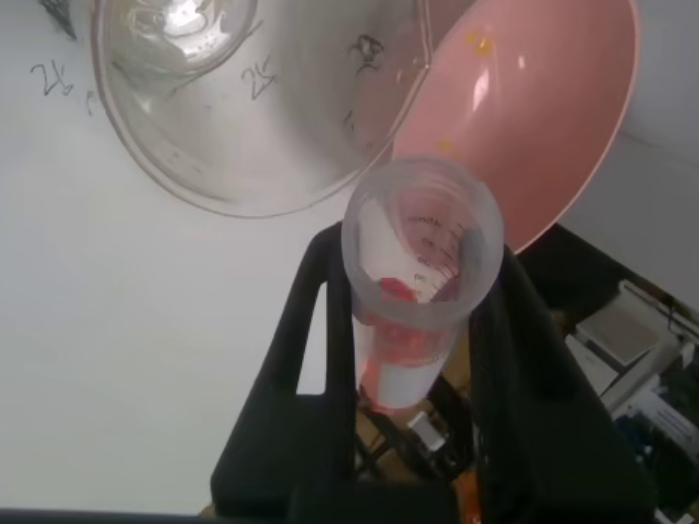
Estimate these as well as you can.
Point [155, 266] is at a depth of 10 in.
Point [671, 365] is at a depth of 82 in.
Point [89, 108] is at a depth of 8 in.
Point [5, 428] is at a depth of 10 in.
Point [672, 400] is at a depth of 84 in.
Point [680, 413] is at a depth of 83 in.
